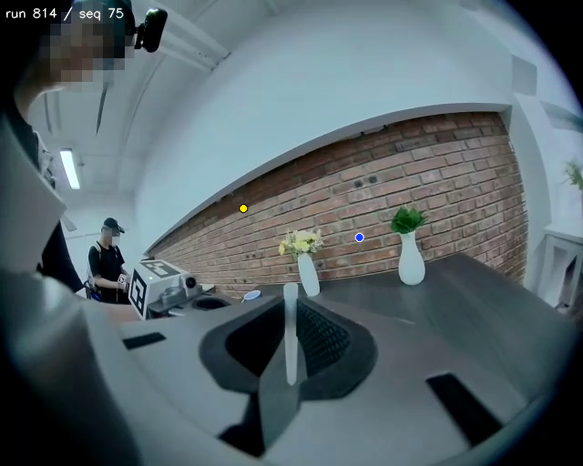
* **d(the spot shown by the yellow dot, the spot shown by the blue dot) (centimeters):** 73.8
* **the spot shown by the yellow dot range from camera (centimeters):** 90.7
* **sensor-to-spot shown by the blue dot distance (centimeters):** 63.1
